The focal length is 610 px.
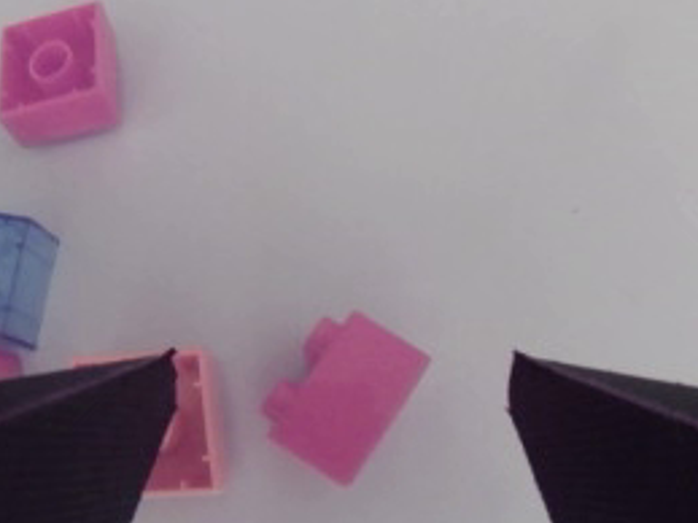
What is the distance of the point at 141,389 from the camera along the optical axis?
0.092 meters

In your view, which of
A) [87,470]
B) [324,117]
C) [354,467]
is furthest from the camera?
[324,117]

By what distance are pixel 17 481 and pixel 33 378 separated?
0.74 inches

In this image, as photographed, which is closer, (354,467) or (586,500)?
(586,500)

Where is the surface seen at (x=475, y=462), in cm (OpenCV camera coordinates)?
(3.1, 5.1, 14.6)

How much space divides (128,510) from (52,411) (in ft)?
0.112

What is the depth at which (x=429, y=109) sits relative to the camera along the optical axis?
0.561 ft

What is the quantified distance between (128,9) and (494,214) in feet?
0.429

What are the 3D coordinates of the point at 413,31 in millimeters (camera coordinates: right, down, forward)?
(20, -71, 178)

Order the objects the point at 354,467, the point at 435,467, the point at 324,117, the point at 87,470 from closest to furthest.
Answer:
the point at 87,470 < the point at 354,467 < the point at 435,467 < the point at 324,117

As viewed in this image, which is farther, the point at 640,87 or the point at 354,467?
the point at 640,87

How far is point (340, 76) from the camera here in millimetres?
173

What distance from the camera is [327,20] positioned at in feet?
0.583

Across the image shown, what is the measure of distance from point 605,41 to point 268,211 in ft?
0.406

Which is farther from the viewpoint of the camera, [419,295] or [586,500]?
[419,295]

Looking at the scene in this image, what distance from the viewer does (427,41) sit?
0.583ft

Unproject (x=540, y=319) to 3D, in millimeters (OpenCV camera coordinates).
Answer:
(50, 16, 156)

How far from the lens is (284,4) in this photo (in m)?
0.179

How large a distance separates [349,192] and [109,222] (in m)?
0.066

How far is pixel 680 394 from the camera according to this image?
0.220ft

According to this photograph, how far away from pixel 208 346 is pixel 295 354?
0.072ft

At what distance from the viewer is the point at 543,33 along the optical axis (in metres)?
0.181

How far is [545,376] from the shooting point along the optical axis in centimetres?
9.5
